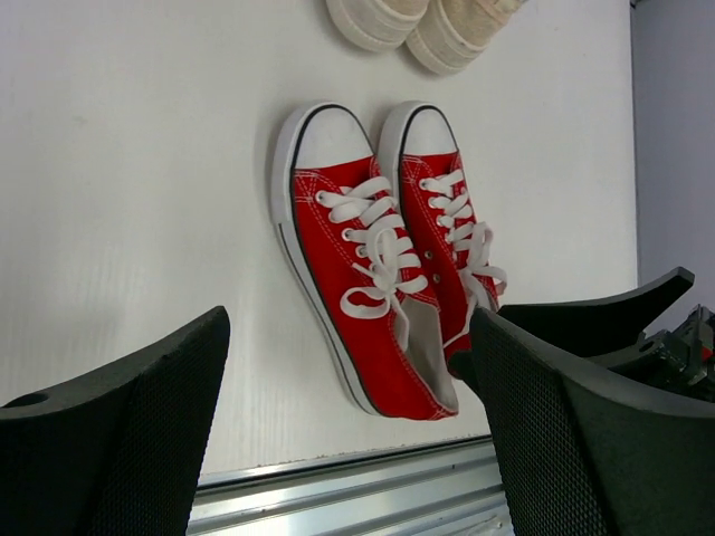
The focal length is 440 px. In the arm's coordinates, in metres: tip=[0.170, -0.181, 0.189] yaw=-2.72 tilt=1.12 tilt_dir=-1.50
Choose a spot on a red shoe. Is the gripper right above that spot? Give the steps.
Red shoe: at (346, 242)
Where the gripper would land: (201, 326)
Offset right in the image ≈ 0.085 m
Offset up in the image ≈ 0.058 m
Image right, in the arm's axes = (cos(yaw), sin(yaw)) = (cos(-2.72), sin(-2.72)) = (-0.912, -0.409)
Image up, in the arm's axes = (-sin(yaw), cos(yaw)) = (0.409, -0.912)
Move = offset right * image right + offset up * image up = 0.085 * (-0.912, -0.409) + 0.058 * (0.409, -0.912) = (-0.054, -0.088) m
Target = tip + move = (0.170, -0.181) + (-0.054, -0.088) = (0.116, -0.269) m
Distance to move = sqrt((-0.054)^2 + (-0.088)^2) = 0.103 m
Lined up (within 0.02 m)? 0.103 >= 0.02, so no
